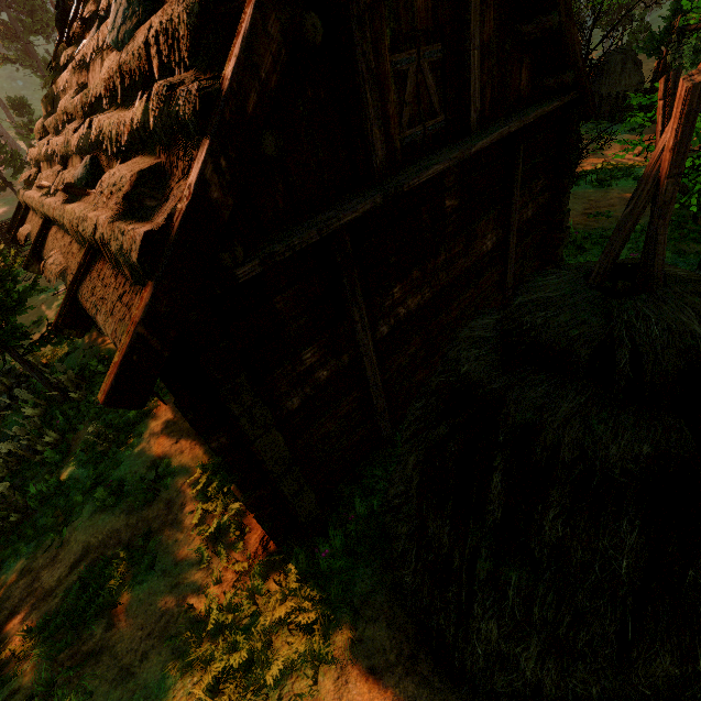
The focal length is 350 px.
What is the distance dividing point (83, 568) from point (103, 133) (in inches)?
234

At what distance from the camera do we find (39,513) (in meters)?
6.95

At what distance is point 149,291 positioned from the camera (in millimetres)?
2542

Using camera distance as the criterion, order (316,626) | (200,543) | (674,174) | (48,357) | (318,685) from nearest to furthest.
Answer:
(674,174) < (318,685) < (316,626) < (200,543) < (48,357)

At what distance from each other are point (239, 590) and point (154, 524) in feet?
6.90

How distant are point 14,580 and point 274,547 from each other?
186 inches

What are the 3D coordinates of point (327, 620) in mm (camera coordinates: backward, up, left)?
(-3659, -2806, 244)

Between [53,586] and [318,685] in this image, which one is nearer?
[318,685]

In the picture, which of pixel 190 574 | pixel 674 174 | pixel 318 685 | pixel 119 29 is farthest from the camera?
pixel 190 574

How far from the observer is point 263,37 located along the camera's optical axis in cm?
247

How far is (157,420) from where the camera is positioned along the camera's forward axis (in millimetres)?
7527

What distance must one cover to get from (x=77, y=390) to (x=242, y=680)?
394 inches

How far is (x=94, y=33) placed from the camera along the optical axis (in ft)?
18.0

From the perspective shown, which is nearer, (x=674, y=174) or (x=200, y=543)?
(x=674, y=174)

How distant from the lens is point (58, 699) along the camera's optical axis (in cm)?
368

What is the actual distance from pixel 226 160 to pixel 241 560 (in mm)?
4820

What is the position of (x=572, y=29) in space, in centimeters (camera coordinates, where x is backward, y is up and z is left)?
(-533, 485, -335)

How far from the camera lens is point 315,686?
124 inches

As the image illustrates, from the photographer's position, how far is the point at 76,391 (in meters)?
9.61

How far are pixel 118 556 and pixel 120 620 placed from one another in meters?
1.11

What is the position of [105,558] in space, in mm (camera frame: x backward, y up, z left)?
(-5131, -3039, 3590)

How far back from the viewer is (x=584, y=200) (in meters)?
11.7

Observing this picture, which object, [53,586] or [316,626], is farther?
[53,586]
